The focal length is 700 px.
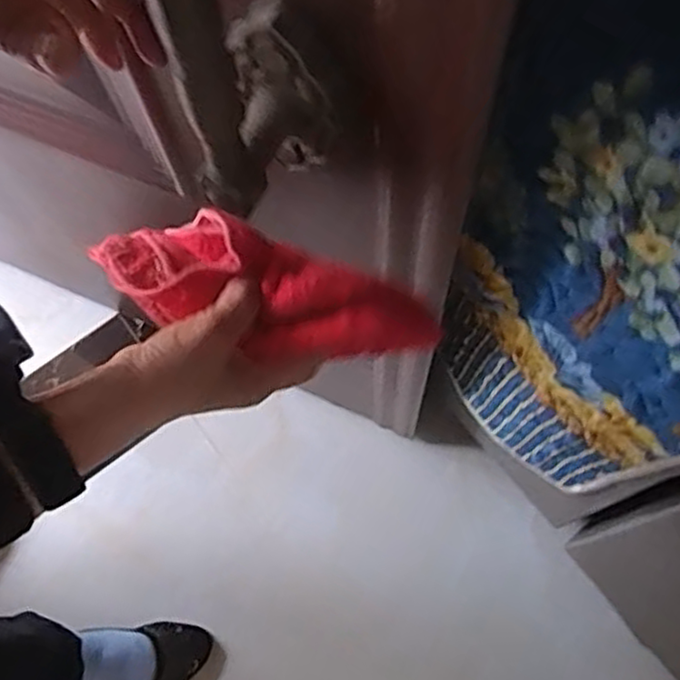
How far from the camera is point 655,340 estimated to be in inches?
16.77

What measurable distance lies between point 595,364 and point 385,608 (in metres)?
0.619

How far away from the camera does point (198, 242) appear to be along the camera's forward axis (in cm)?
44.3

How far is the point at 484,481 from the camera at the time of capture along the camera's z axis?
0.995 m

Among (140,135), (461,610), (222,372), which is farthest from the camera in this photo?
(461,610)

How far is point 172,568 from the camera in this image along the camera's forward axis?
3.358 ft

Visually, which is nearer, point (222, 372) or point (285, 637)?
point (222, 372)

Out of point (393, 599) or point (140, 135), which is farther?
point (393, 599)

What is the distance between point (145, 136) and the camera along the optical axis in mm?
545

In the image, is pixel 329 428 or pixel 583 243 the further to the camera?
pixel 329 428

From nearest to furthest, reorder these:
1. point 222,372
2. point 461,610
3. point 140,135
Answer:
point 222,372 < point 140,135 < point 461,610

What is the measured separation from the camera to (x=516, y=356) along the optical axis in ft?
2.030

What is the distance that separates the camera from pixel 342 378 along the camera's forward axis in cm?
101.9

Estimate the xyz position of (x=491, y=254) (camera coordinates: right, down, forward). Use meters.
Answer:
(0.119, -0.068, 0.554)

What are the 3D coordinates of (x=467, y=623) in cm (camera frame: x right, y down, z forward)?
(17.6, 39.1, 97.3)

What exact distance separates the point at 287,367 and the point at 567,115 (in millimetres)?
209

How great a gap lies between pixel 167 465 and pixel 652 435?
29.37 inches

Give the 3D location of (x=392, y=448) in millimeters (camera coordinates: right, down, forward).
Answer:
(77, 159, 1032)

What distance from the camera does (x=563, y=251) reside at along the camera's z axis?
463 millimetres

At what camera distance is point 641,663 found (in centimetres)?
89.4

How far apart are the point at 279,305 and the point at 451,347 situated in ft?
1.253

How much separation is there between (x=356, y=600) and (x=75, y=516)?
42.5 cm

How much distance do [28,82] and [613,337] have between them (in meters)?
0.485
